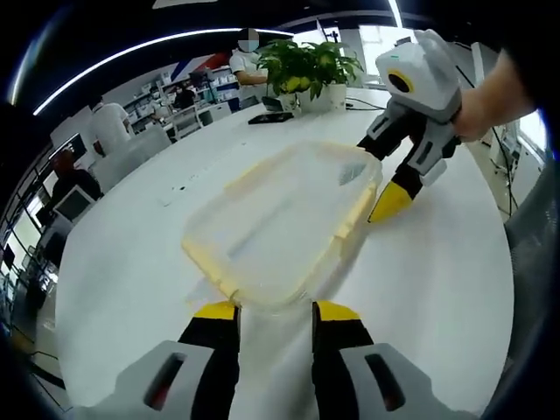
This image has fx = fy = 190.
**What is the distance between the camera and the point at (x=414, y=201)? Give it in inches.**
The camera sees the point at (x=414, y=201) at a depth of 7.8 in.

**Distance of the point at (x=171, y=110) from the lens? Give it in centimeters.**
The point at (x=171, y=110) appears at a camera distance of 306.2 cm.

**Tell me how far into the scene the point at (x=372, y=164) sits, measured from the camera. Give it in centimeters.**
The estimated depth of the point at (x=372, y=164) from the camera is 16.3 cm.

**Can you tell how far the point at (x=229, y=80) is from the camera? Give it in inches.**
From where the picture was taken, the point at (x=229, y=80) is about 164.0 in away.

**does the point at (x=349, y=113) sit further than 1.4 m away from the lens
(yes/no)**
no

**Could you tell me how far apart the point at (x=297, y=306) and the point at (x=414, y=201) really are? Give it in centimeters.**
The point at (x=414, y=201) lies at a distance from the point at (x=297, y=306) of about 20.0 cm.

